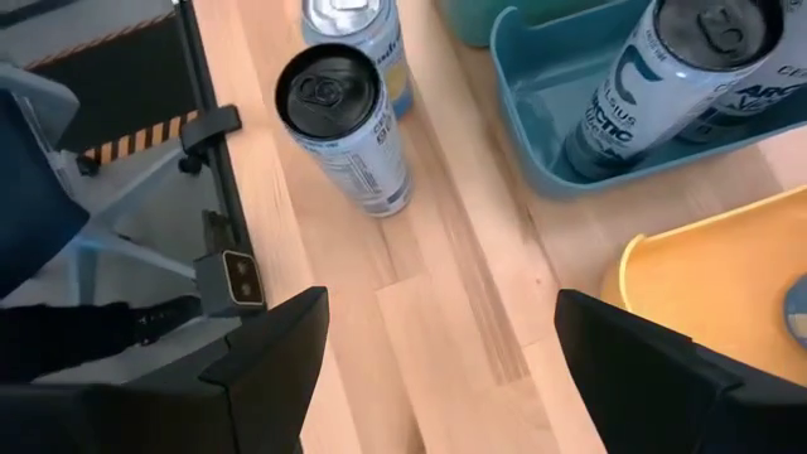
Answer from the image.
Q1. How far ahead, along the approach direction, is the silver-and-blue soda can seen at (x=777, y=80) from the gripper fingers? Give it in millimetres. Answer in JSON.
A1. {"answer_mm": 159}

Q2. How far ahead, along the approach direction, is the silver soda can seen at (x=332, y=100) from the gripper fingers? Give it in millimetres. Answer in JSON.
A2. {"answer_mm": 118}

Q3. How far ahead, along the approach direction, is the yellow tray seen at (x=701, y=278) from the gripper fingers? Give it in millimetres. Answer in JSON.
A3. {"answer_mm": 179}

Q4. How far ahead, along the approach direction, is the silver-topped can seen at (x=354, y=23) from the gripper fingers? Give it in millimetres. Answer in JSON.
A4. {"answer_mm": 184}

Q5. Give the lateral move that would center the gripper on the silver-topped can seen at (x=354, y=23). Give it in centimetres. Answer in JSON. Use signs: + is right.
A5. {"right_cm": -4.2}

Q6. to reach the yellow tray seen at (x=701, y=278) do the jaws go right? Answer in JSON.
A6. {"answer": true}

